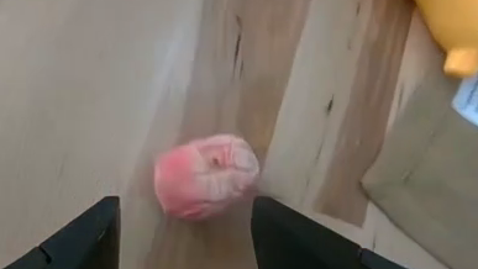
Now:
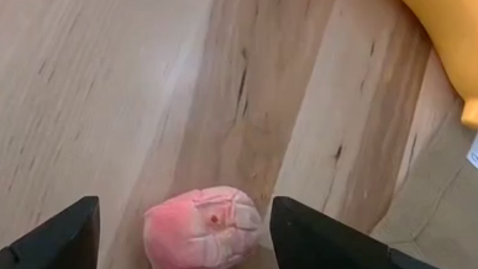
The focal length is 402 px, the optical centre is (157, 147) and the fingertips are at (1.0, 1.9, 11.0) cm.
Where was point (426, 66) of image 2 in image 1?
[410, 22]
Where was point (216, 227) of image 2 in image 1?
[218, 168]
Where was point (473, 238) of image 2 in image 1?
[460, 179]
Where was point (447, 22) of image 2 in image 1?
out of view
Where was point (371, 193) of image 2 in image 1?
[362, 140]
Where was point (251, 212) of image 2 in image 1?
[249, 155]
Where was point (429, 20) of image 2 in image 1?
out of view
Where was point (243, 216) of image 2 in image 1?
[242, 158]
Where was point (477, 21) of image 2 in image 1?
out of view
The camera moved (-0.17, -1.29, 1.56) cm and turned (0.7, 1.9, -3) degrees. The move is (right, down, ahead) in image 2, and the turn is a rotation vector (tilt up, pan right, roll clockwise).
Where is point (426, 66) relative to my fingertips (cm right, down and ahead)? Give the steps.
Match in image 1: (410, 22)
Lens distortion: small
Without the rotation = (410, 22) rotated by (-0.7, -1.9, 3) degrees = (397, 43)
Shift in x = 397 - 426 = -29 px
Pixels from centre = 397 - 157 = 240 px
Depth = (focal length * move right - pixels from centre * move ahead) / shift = (402 * (-0.17) - 240 * 1.56) / (-29) = (-68.34 - 374.4) / (-29) = -442.74 / (-29) = 15.3 cm
Right of the camera = (x - centre x) * depth / focal length = (426 - 157) * 15.3 / 402 = 10.2 cm
Down from the camera = (y - centre y) * depth / focal length = (66 - 147) * 15.3 / 402 = -3.1 cm
Offset = (right, down, depth) - fingertips = (10.2, -3.1, 15.3) - (1.0, 1.9, 11.0) = (9.2, -5.0, 4.3) cm
Would the fingertips close on that exact spot? no
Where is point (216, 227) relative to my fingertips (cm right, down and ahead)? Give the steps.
Match in image 1: (218, 168)
Lens distortion: small
Without the rotation = (218, 168) rotated by (-0.7, -1.9, 3) degrees = (203, 176)
Shift in y = 176 - 227 = -51 px
Pixels from centre = 176 - 147 = 29 px
Depth = (focal length * move down - pixels from centre * move ahead) / shift = (402 * (-1.29) - 29 * 1.56) / (-51) = (-518.58 - 45.24) / (-51) = -563.82 / (-51) = 11.1 cm
Right of the camera = (x - centre x) * depth / focal length = (216 - 157) * 11.1 / 402 = 1.6 cm
Down from the camera = (y - centre y) * depth / focal length = (227 - 147) * 11.1 / 402 = 2.2 cm
Offset = (right, down, depth) - fingertips = (1.6, 2.2, 11.1) - (1.0, 1.9, 11.0) = (0.6, 0.3, 0.1) cm
Would the fingertips close on that exact spot? yes
